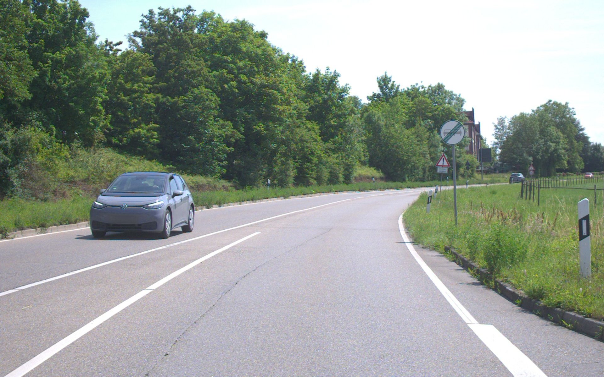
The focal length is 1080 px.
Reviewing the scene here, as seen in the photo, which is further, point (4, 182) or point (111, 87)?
point (111, 87)

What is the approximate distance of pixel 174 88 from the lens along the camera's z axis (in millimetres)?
67346

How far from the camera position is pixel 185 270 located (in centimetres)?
1720

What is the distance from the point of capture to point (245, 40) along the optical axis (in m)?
74.2

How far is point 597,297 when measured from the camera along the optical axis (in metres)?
10.9

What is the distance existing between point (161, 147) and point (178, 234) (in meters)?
39.2

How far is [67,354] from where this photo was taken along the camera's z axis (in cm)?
908

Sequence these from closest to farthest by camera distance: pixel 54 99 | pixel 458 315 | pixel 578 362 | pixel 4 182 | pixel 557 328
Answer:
pixel 578 362
pixel 557 328
pixel 458 315
pixel 4 182
pixel 54 99

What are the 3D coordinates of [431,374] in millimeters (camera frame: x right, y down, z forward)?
(1028, 1471, 8422)

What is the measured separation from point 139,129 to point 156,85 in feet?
9.63

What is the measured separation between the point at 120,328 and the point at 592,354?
4.48m

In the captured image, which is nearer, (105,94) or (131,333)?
(131,333)

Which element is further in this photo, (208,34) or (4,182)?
(208,34)

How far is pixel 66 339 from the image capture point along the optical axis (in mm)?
9910

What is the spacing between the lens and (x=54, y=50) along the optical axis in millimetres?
55515

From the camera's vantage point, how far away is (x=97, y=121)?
55.1 meters

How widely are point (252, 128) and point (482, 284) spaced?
190 feet

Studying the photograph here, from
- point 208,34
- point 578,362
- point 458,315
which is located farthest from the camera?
point 208,34

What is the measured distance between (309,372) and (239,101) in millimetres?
67429

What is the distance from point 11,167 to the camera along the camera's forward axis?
129 feet

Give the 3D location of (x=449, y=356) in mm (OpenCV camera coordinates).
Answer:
(1270, 1451, 9176)

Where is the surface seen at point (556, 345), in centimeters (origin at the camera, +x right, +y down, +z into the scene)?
(235, 146, 988)

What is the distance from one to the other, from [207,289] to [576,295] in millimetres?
5198
